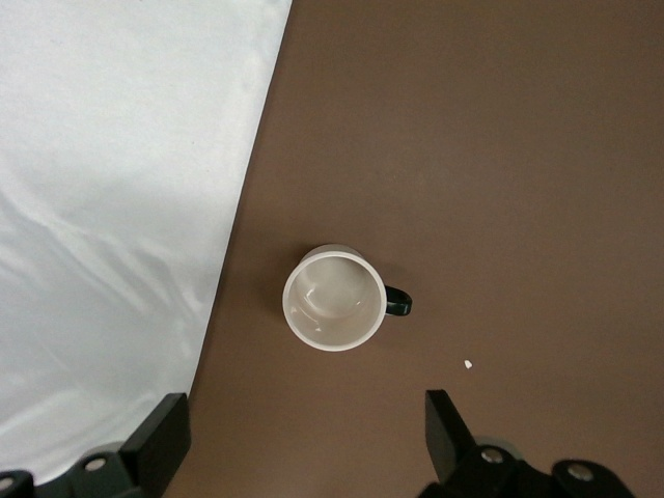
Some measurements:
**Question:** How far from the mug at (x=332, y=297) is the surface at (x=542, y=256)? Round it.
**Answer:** 24 centimeters

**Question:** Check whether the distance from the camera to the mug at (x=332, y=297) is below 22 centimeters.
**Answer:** no

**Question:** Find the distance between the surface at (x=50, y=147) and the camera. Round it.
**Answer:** 42 centimeters

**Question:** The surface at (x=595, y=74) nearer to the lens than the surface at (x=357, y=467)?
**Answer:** yes

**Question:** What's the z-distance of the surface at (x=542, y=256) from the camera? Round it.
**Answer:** 45 centimeters

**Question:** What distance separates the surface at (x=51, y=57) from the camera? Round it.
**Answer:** 41 centimeters

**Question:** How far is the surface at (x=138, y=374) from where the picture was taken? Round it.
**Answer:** 46 centimeters

